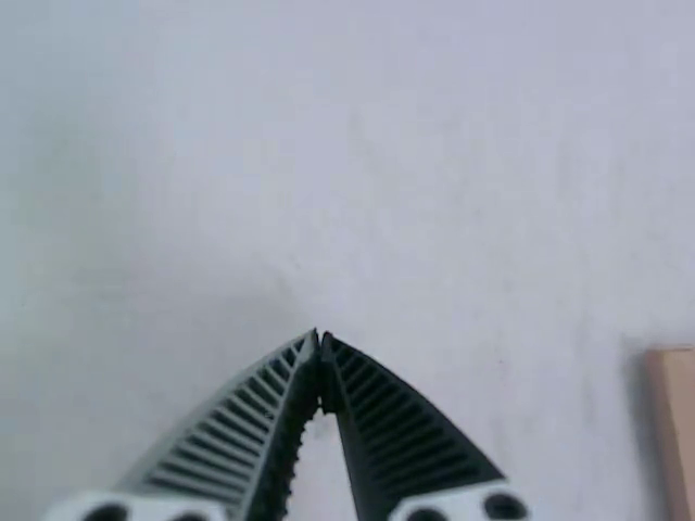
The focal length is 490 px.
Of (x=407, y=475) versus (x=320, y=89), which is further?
(x=320, y=89)

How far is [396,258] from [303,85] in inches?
2.41

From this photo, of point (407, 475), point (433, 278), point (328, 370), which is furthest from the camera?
point (433, 278)

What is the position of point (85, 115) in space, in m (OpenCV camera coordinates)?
(-0.079, -0.043, 0.155)

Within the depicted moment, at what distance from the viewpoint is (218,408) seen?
0.320 feet

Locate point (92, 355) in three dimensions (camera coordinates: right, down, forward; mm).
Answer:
(-72, 30, 146)

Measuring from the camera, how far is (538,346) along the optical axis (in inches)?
5.41

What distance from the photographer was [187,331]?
5.71 inches

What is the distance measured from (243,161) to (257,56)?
34 mm

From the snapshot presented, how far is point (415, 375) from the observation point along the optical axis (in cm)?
13.9

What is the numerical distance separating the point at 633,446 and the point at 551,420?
0.073 feet

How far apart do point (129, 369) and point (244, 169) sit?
0.07 m

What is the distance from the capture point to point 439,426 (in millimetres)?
95

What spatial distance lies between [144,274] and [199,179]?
0.107 feet

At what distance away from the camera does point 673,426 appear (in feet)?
0.43

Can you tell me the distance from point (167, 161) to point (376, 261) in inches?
2.79

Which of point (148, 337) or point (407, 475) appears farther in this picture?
point (148, 337)

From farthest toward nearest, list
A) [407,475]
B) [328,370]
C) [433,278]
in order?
[433,278]
[328,370]
[407,475]

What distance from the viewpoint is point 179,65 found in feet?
0.51

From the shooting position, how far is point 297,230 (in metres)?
0.15

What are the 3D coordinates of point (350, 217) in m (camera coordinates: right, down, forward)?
(0.004, -0.011, 0.146)

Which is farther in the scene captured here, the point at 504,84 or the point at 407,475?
the point at 504,84

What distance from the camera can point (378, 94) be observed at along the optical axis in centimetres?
15.2
